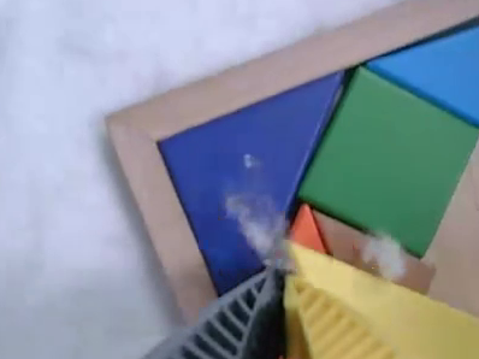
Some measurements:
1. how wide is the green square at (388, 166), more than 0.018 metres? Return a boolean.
true
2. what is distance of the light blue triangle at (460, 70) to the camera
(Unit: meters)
0.135 metres
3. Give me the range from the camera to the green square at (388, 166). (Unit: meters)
0.132 metres
